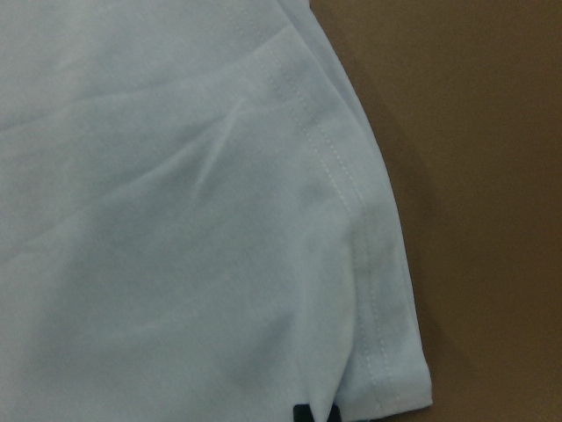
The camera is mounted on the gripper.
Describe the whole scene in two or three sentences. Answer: A piece of pale, bluish-white fabric with soft creases lies on a plain brown surface. Its curved right edge is finished with a stitched hem, and the cloth is bunched into a fold near the bottom. Small dark tips, probably the gripper's, show at the bottom edge of the photo by the fold.
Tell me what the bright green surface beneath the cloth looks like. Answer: The surface beneath the cloth is brown rather than green, and it looks plain.
At what distance from the camera does point (331, 384) appear? I need it in centimeters. Answer: 15.5 centimetres
Depth of point (421, 202) from the viewer? I need it in centimeters. Answer: 17.1 centimetres
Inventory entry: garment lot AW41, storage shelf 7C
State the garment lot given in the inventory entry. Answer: AW41
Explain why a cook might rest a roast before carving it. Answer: Resting lets the juices settle back into the meat, so less runs out when it is carved.
If I drew a straight line from point (381, 280) to point (88, 176), how long would it be? I need it in centimeters. Answer: 13.2 centimetres
i need the depth for the stitched hem at (351, 203)
I need it in centimeters. Answer: 16.7 centimetres
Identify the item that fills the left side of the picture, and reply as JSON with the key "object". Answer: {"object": "pale fabric"}
